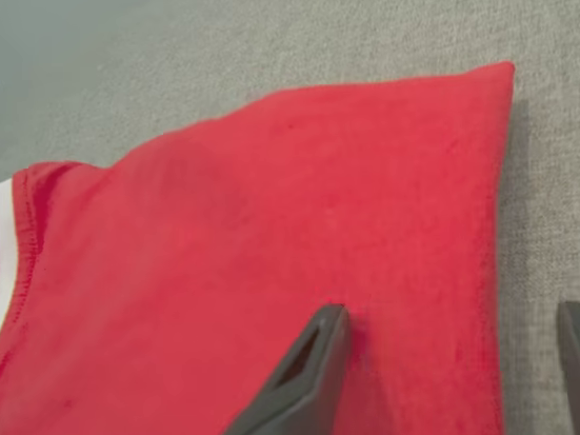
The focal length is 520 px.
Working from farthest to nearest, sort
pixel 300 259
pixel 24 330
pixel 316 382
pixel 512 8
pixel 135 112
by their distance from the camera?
pixel 135 112, pixel 24 330, pixel 512 8, pixel 300 259, pixel 316 382

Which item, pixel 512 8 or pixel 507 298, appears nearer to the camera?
pixel 507 298

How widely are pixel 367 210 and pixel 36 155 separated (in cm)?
29.0

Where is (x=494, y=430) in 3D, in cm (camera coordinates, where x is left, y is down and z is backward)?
(-4.1, 4.4, -9.7)

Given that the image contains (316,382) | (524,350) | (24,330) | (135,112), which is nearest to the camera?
(316,382)

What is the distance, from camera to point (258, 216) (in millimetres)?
162

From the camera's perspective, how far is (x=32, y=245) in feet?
0.772

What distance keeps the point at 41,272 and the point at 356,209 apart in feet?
0.475

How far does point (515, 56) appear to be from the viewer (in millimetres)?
162

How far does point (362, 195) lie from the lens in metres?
0.143

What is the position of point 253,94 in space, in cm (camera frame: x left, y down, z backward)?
(1.4, -5.4, -24.8)

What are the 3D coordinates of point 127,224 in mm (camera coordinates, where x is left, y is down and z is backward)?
(55, 3, -206)

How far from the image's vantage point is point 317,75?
0.224 m

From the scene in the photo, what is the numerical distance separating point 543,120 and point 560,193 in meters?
0.027

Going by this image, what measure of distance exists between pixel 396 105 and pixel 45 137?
0.288 meters

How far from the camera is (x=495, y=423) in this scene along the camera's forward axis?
0.098m

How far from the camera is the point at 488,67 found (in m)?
0.145

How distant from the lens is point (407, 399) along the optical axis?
0.340 feet

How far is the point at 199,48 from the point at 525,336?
25.5 centimetres

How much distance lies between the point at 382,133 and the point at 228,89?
13.0 cm

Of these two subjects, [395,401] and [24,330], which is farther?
[24,330]

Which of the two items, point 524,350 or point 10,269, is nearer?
point 524,350

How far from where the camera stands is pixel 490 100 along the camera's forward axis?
0.137 m
